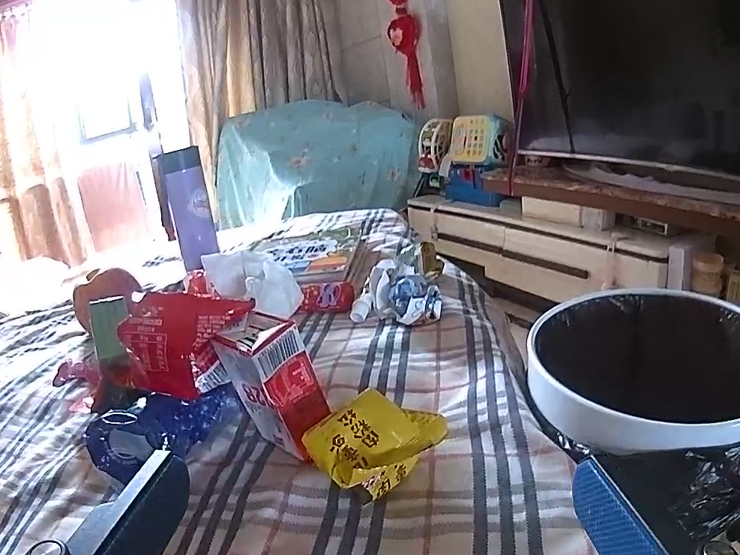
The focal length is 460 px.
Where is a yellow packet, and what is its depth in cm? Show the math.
Pixel: (370, 444)
Edges: (331, 478), (401, 409)
Size in pixels = sqrt((401 - 331)^2 + (478 - 409)^2) = 98 px
Real size ≈ 5.0 cm
Depth = focal length * real size / size in pixels = 460 * 5.0 / 98 = 23.5 cm
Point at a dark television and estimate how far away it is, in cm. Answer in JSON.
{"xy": [703, 52], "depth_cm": 82.4}
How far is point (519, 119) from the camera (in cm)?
130.9
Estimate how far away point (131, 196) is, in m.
3.39
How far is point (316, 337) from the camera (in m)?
0.42
